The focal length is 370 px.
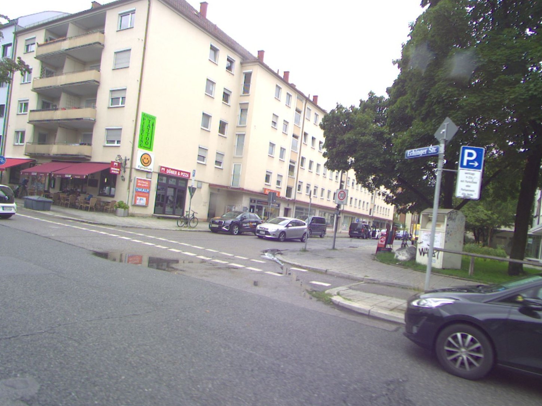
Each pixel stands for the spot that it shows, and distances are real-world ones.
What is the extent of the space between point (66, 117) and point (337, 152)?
23.9 m

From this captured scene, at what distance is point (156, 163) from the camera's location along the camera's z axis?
2741 centimetres

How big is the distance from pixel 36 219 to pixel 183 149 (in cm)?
1324

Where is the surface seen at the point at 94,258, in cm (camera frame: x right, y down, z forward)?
(-444, 136, 960)

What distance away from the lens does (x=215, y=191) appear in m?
32.7

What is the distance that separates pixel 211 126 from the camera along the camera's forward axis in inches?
1254

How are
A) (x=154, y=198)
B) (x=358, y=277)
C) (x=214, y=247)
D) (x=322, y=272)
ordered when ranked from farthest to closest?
(x=154, y=198) → (x=214, y=247) → (x=322, y=272) → (x=358, y=277)

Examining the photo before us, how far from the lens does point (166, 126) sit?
27901mm

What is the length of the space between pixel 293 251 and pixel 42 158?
2640cm

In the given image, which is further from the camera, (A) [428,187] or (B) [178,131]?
(B) [178,131]

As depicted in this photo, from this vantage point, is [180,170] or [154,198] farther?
[180,170]

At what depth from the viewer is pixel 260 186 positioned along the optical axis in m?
35.3

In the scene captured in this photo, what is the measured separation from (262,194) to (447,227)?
23.3 metres

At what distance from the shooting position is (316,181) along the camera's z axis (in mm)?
45637

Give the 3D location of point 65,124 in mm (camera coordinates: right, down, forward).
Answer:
(-16594, -6096, 31419)

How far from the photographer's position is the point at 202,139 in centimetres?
3104

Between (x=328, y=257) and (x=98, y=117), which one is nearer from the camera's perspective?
(x=328, y=257)

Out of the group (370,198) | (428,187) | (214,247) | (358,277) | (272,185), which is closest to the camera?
(358,277)

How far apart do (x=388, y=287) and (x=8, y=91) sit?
41.3m

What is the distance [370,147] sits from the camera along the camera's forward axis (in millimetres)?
15717

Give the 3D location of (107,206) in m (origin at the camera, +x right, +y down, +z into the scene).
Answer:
(-11.33, 0.29, 26.42)

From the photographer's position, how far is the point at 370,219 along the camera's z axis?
65942mm

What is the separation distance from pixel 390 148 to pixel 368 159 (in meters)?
2.42
